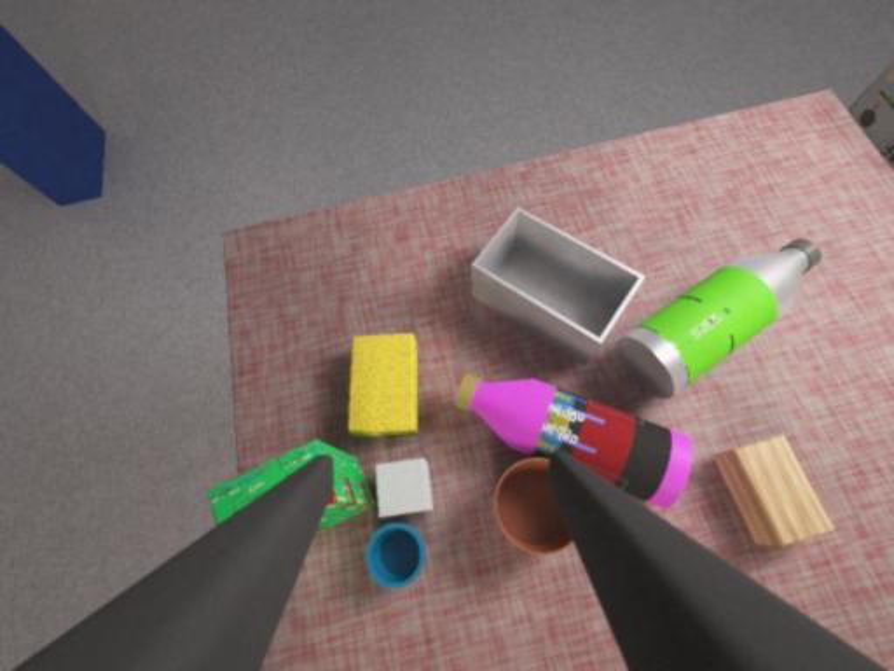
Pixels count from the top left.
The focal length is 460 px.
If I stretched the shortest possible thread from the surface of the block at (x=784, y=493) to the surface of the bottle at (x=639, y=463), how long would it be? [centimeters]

4

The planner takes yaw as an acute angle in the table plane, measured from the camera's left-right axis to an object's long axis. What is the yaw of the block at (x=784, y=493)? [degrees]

75

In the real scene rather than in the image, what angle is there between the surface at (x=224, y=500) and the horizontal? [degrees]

0

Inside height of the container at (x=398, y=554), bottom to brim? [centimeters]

3

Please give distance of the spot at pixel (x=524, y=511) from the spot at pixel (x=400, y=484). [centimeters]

11

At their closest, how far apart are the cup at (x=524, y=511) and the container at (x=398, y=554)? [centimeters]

6

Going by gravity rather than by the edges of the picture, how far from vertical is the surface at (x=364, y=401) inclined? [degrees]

90

